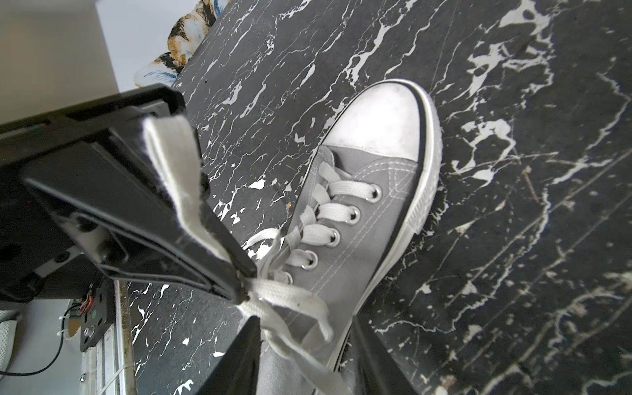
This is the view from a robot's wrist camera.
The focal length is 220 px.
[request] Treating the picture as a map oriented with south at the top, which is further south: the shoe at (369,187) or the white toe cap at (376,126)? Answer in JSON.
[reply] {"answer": "the white toe cap"}
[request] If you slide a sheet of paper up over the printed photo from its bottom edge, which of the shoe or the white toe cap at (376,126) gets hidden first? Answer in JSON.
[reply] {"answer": "the shoe"}
